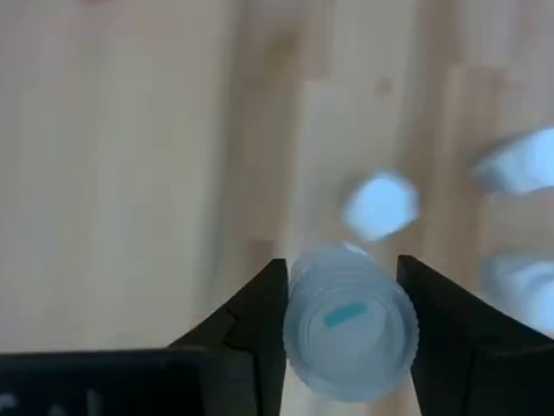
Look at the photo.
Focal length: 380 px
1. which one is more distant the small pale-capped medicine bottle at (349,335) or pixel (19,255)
Between pixel (19,255) and the small pale-capped medicine bottle at (349,335), the one that lies farther from the camera is pixel (19,255).
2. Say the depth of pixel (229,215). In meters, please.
The distance from the camera to pixel (229,215) is 0.345m.
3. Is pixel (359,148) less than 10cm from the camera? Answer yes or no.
No.
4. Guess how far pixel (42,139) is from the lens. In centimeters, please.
Seen from the camera, pixel (42,139) lies at a depth of 36.1cm.
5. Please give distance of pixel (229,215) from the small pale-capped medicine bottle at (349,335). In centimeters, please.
Straight-line distance, pixel (229,215) to the small pale-capped medicine bottle at (349,335): 26.7cm.
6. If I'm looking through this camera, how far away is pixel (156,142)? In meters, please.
Relative to the camera, pixel (156,142) sits at a depth of 0.349m.
